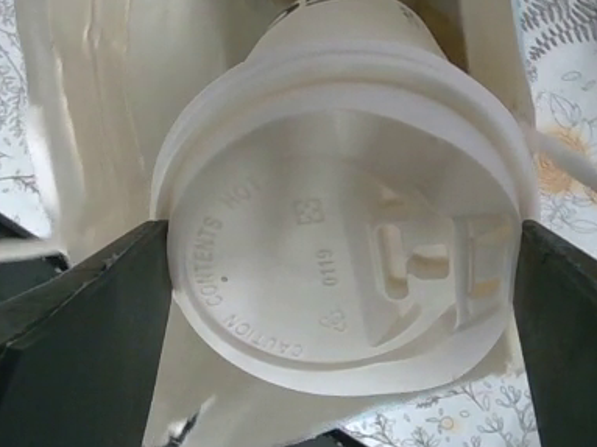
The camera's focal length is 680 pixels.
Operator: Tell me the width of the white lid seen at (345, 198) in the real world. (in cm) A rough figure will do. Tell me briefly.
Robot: The breadth of the white lid seen at (345, 198) is about 7 cm.
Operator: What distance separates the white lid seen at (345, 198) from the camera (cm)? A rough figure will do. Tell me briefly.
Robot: The white lid seen at (345, 198) lies at roughly 14 cm from the camera.
